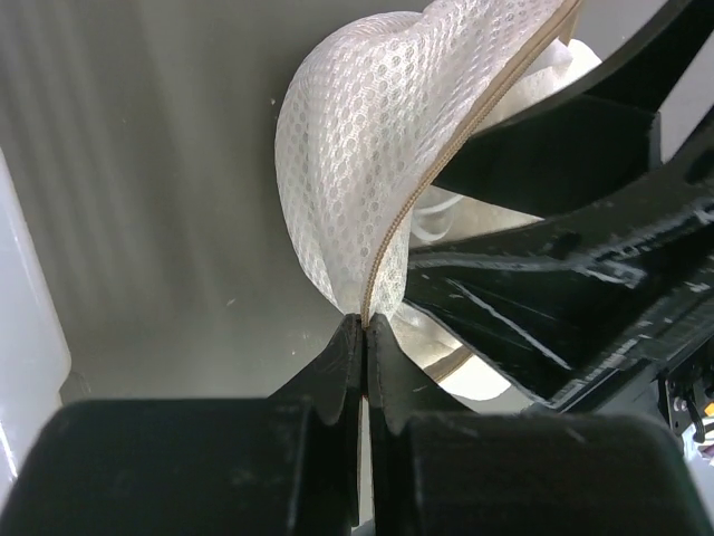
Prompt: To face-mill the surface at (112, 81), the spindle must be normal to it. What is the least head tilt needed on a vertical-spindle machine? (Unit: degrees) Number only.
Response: 0

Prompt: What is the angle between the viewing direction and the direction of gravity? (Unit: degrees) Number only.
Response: 30

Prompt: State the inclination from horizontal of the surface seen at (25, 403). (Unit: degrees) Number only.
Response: 1

